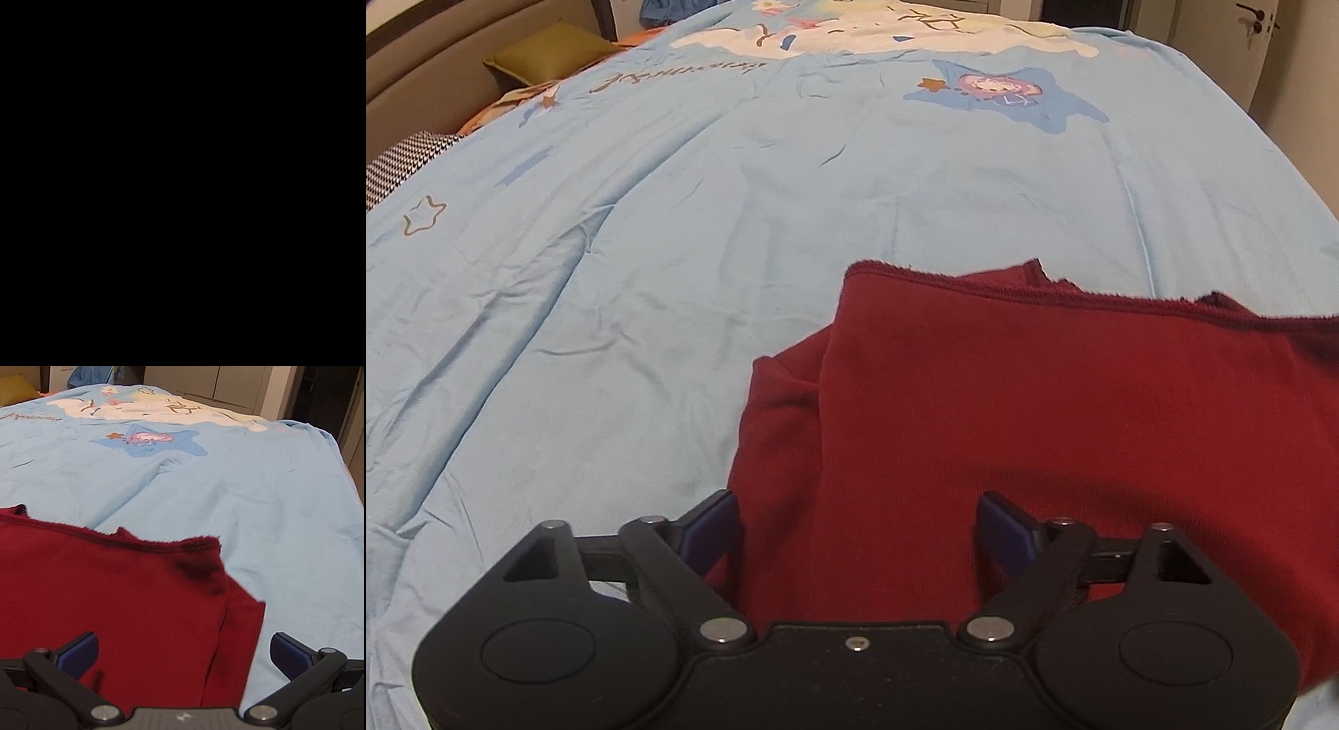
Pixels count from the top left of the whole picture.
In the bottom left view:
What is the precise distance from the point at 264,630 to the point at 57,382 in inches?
111.34

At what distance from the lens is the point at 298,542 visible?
0.351 m

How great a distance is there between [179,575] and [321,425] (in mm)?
4048

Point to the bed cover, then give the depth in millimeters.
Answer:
[291,535], 364 millimeters

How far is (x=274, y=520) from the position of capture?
1.280 feet

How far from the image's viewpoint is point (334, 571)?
0.310 meters

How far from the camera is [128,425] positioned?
0.739 metres

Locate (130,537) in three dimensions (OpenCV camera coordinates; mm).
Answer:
(-55, -11, 284)

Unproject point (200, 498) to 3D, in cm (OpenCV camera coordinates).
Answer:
(2.8, -7.4, 40.5)

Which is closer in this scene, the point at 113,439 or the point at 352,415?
the point at 113,439

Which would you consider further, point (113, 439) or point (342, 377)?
point (342, 377)

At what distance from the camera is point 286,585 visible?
282 mm

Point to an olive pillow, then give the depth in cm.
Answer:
(7, 389), 132.7 cm

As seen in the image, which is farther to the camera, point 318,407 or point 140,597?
point 318,407

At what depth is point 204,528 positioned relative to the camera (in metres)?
0.350

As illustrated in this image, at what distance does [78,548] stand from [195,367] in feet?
8.784

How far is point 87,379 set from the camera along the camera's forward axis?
2.184m

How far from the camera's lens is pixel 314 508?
43.6 cm

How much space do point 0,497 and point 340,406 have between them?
13.480ft
